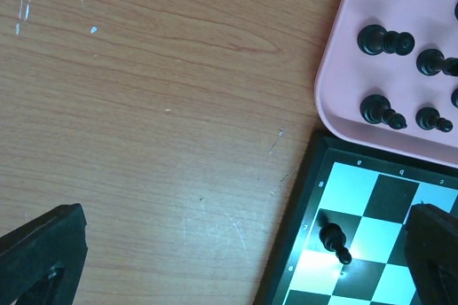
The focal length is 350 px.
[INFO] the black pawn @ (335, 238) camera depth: 22.4 cm
